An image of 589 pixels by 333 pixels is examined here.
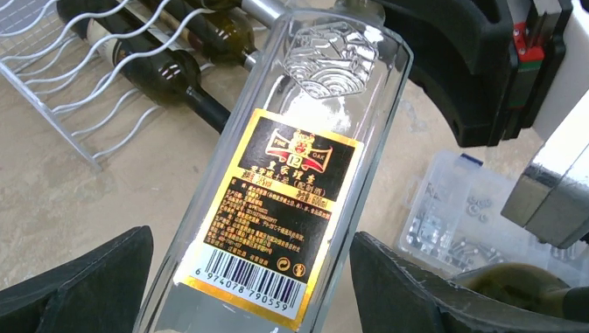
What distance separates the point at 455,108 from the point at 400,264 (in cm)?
10.6

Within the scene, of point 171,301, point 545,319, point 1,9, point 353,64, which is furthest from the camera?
point 1,9

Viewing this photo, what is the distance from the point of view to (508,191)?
0.463m

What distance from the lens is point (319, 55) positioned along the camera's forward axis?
16.5cm

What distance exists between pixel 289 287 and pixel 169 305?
0.044m

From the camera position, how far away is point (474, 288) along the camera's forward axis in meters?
0.252

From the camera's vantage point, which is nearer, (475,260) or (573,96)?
(573,96)

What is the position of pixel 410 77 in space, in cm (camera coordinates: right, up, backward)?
(6.3, 4.8, -21.0)

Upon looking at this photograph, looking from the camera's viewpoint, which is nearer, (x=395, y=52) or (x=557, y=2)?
(x=557, y=2)

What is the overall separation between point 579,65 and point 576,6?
21 millimetres

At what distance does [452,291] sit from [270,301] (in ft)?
0.208

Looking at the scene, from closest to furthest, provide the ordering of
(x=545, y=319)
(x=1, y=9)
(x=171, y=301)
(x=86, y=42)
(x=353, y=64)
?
(x=545, y=319) < (x=171, y=301) < (x=353, y=64) < (x=1, y=9) < (x=86, y=42)

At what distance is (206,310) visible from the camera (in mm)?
130

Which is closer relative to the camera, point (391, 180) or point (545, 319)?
point (545, 319)

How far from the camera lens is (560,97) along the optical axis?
14.7 centimetres

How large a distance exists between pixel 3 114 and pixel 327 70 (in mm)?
487

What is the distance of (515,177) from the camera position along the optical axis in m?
0.511

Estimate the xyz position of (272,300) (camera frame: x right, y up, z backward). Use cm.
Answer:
(-0.8, -4.7, -13.0)

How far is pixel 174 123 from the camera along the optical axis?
48.1 cm

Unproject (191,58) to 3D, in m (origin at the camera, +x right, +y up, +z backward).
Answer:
(-0.124, 0.130, -0.446)

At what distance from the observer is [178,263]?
13.6 centimetres

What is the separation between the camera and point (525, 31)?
0.471 feet

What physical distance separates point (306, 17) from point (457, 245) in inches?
14.34
